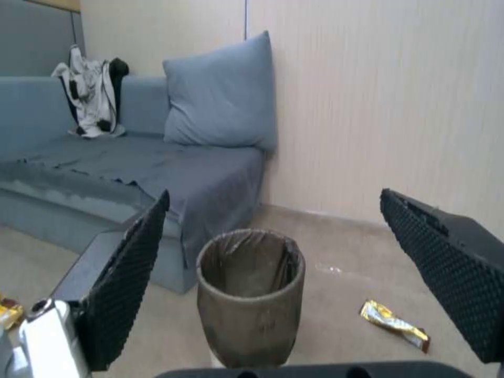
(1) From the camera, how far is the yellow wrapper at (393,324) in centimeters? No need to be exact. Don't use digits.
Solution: Eighty centimetres.
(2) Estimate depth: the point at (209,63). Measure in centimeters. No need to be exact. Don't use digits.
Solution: One hundred forty-one centimetres.
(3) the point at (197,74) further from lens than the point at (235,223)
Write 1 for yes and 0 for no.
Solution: 1
